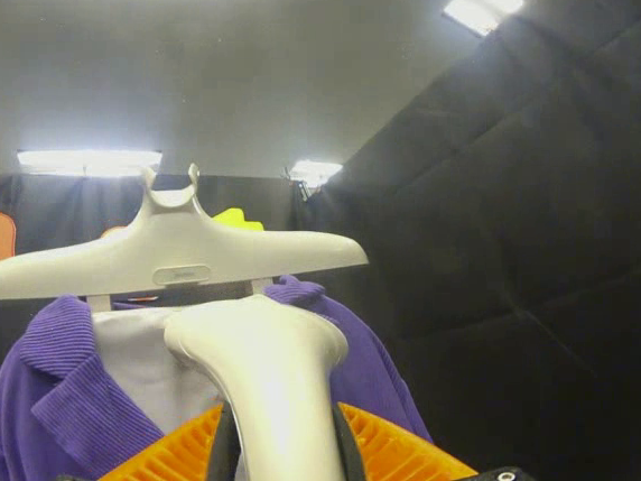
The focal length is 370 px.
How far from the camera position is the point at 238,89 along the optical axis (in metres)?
2.23

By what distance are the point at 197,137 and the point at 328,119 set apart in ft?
3.52

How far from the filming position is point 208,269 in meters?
0.30

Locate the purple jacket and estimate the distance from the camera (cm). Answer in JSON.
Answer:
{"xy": [47, 409], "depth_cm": 15.4}

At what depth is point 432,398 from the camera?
0.73 metres

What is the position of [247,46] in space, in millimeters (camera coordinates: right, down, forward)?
(-404, -1331, 1876)

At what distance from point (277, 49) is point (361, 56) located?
607 mm

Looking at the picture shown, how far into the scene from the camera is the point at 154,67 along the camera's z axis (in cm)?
179.4

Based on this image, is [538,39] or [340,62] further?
[340,62]

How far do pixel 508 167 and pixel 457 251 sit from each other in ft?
0.73

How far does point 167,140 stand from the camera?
99.96 inches

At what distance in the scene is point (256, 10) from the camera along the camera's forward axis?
1619mm

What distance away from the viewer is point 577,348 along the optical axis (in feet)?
1.57

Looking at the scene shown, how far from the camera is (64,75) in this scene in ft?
5.04

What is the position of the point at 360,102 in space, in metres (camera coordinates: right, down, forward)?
(0.341, -1.264, 2.753)

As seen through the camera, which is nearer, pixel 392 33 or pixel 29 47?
pixel 29 47

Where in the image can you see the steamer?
(271, 409)

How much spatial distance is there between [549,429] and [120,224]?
113.3cm

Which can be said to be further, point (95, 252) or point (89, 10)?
point (89, 10)
